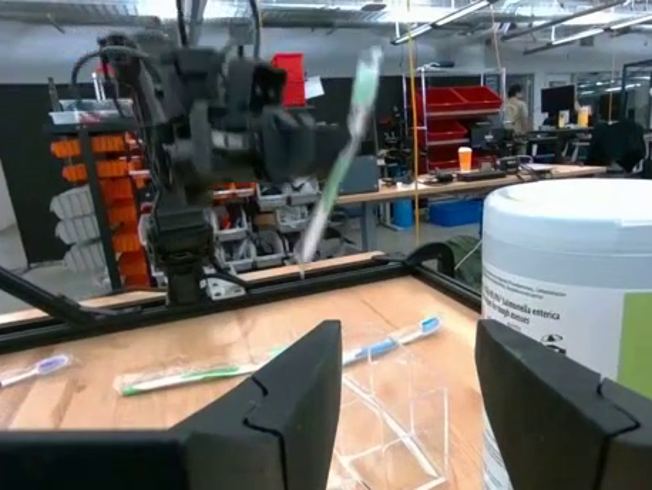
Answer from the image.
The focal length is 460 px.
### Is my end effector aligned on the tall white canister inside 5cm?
No.

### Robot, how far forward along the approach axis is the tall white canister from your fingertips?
6.9cm.

